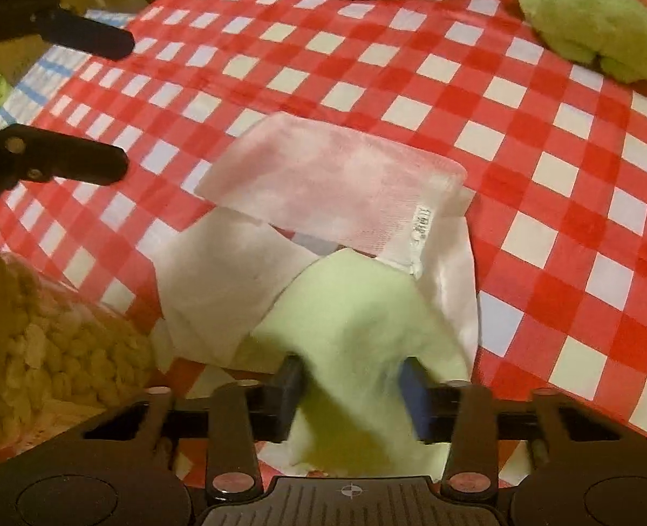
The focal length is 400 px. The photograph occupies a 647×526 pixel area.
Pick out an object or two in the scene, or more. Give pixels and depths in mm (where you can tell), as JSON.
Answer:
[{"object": "translucent white mesh bag", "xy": [341, 182]}, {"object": "white cloth", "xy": [223, 285], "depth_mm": 219}, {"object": "pale green cloth", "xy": [352, 323], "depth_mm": 145}]

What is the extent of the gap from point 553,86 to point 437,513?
0.300 metres

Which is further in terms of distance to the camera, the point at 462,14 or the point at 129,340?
the point at 462,14

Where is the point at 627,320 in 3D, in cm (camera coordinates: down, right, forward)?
(3.1, 16.5, 17.3)

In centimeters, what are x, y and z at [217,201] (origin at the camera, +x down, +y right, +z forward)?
(-3.7, -6.4, 23.3)

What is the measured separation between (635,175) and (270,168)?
0.785 ft

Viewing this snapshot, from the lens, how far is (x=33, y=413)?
5.25 inches

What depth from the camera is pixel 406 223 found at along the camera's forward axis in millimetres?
207

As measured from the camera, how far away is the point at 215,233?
239mm

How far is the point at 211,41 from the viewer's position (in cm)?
34.8

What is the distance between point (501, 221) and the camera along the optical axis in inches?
8.39

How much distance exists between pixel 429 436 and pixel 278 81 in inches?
11.47

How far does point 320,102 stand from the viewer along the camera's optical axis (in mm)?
282

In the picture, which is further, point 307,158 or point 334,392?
point 307,158

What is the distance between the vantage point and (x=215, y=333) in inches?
7.91

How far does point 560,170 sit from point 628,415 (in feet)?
0.498

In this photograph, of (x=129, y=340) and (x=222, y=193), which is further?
(x=222, y=193)

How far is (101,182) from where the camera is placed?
138mm
